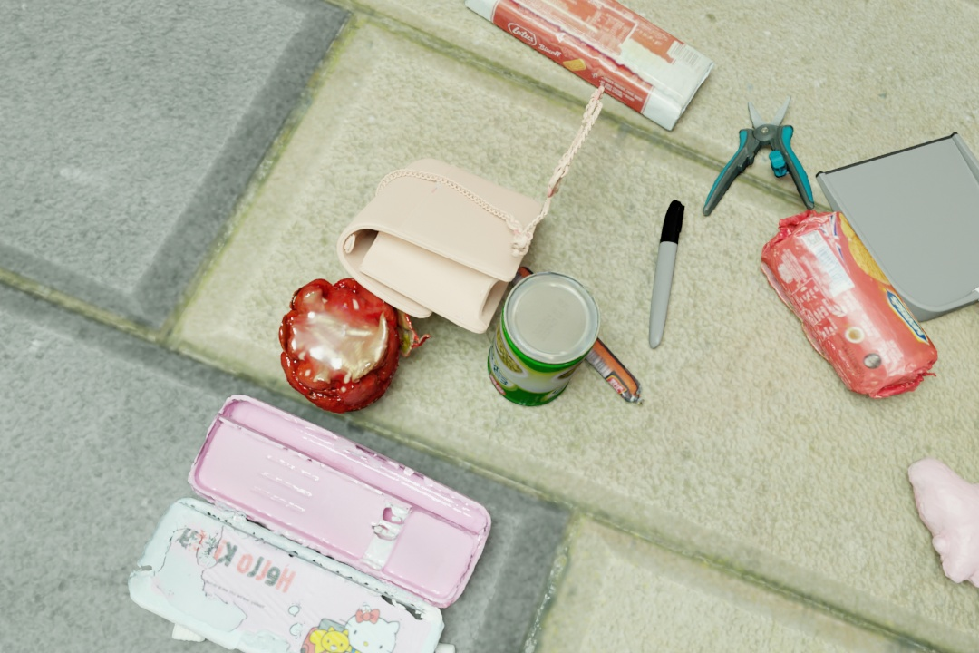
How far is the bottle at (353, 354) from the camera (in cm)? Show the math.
Edges: (290, 302), (391, 382)
Real size across the view ≈ 9.0 cm
Apparent size = √((391 - 290)² + (382 - 302)²) = 129 px
Focal length ≈ 830 px
Depth = focal length · real size / apparent size = 830 · 9.0 / 129 = 57.9 cm
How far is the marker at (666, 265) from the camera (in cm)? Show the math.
Edges: (676, 200), (651, 348)
Real size across the view ≈ 12.5 cm
Apparent size = √((676 - 651)² + (348 - 200)²) = 150 px
Depth = focal length · real size / apparent size = 830 · 12.5 / 150 = 69.2 cm
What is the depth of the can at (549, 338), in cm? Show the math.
Edges: (542, 272), (542, 405)
Real size across the view ≈ 9.6 cm
Apparent size = 405 - 272 = 133 px
Depth = focal length · real size / apparent size = 830 · 9.6 / 133 = 59.9 cm
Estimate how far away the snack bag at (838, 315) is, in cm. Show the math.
Edges: (785, 217), (907, 391)
Real size across the view ≈ 17.6 cm
Apparent size = √((907 - 785)² + (391 - 217)²) = 213 px
Depth = focal length · real size / apparent size = 830 · 17.6 / 213 = 68.6 cm
